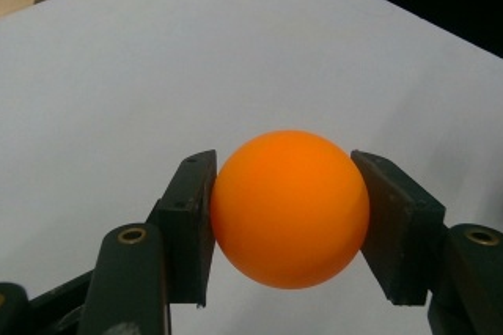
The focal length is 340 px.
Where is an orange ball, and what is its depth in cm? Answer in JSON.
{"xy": [288, 205], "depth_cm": 7.9}
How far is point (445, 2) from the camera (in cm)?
44.6
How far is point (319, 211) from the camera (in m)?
0.08
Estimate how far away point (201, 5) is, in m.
0.31
